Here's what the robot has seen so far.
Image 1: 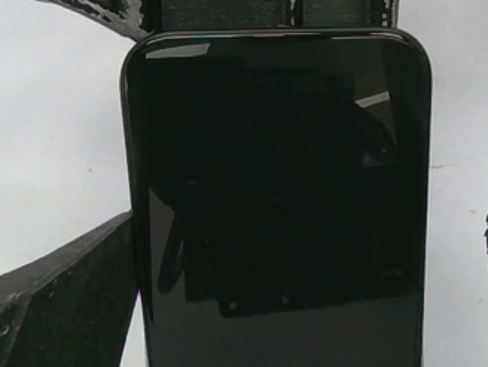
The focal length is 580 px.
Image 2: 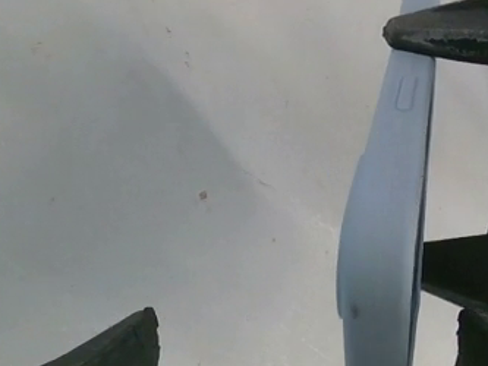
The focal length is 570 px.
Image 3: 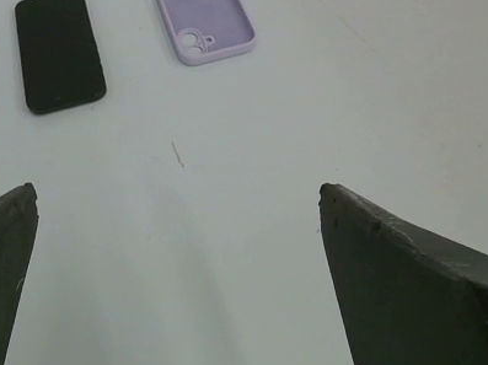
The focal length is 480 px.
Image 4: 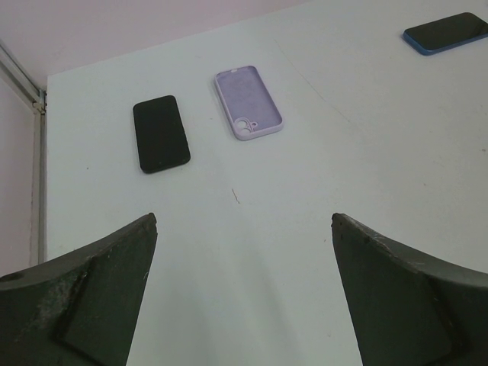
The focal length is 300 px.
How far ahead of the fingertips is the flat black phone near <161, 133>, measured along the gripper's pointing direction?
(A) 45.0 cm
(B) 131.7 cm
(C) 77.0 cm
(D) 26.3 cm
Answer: D
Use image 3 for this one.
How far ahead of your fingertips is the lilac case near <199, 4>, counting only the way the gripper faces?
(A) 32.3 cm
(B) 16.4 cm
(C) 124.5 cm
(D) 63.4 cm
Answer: A
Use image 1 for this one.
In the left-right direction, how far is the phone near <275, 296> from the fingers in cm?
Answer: 0.9 cm left
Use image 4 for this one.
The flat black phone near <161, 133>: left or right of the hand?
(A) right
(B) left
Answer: B
